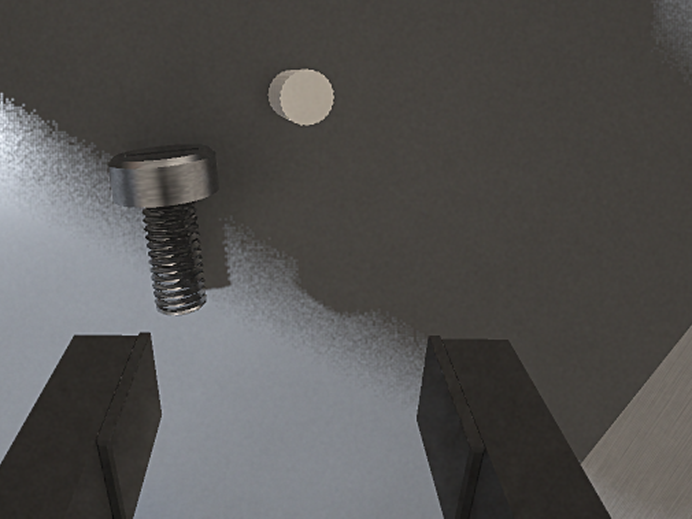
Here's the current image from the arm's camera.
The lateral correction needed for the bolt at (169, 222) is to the left.
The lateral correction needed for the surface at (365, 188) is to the right.
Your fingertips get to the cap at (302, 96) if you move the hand 4 mm right, 30 mm up and 99 mm forward.
